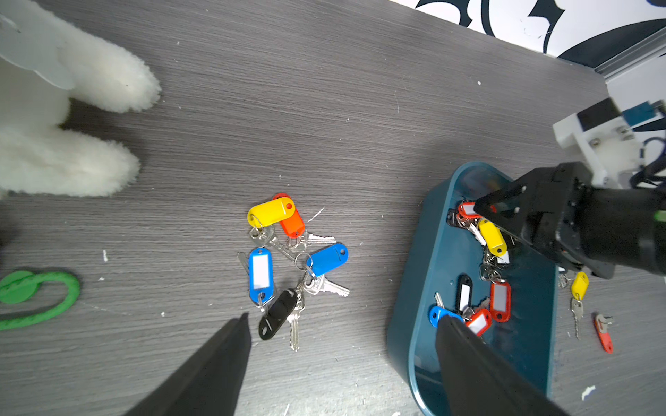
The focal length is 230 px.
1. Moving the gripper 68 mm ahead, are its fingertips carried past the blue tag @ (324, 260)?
no
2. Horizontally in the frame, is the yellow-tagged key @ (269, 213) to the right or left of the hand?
left
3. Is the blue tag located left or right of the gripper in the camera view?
left
